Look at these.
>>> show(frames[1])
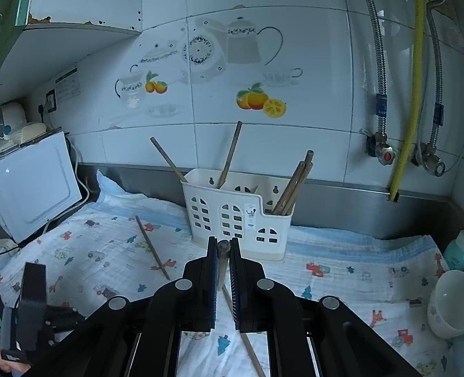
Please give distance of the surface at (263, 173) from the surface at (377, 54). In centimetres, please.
34.4 centimetres
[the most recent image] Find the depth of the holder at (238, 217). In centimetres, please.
34.7 centimetres
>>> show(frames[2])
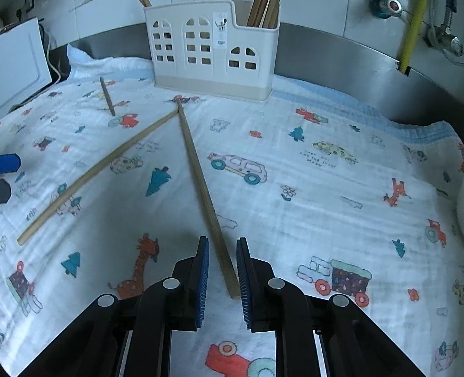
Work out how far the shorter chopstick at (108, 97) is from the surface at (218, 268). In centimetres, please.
32.9 centimetres
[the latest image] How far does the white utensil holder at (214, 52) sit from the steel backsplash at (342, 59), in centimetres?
21.7 centimetres
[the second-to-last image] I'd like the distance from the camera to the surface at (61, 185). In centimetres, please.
51.0 centimetres
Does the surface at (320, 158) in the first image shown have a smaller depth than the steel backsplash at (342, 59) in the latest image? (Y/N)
N
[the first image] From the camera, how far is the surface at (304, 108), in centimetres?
37.2 centimetres
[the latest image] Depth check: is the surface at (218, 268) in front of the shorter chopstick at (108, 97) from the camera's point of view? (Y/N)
Y
